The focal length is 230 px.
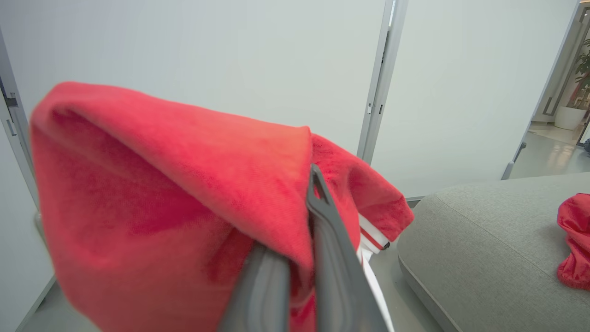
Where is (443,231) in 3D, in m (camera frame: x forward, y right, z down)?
(0.521, 0.345, 0.172)

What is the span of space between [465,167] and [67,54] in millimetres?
1520

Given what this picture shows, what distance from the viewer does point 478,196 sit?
544mm

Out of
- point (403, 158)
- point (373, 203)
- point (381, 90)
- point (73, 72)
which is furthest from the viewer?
point (403, 158)

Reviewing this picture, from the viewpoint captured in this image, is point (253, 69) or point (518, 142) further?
point (518, 142)

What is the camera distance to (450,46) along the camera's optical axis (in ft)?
2.64

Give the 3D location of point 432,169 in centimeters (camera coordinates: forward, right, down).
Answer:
(103.7, 63.1, 5.4)

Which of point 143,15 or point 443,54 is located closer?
point 143,15

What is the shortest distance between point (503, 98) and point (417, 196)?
59.1cm

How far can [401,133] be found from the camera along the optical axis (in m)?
0.90

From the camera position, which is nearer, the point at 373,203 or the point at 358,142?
the point at 373,203

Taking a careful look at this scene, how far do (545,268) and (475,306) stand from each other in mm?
147

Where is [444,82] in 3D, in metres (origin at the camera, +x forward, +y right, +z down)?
(0.862, 0.573, -0.293)

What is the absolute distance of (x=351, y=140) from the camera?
83.8 cm

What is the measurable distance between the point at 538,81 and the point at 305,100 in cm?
119.6

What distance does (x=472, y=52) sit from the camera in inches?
33.34

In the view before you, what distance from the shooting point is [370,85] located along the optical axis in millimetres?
775

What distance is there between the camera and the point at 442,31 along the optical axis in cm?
77.3

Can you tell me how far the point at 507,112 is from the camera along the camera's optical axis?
1.05 metres

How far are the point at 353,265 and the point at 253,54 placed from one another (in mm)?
652

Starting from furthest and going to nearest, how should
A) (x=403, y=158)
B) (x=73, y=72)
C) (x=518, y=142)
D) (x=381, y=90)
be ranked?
(x=518, y=142) > (x=403, y=158) > (x=381, y=90) > (x=73, y=72)

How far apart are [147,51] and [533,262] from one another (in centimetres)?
91.4

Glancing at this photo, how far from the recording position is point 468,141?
103.3cm
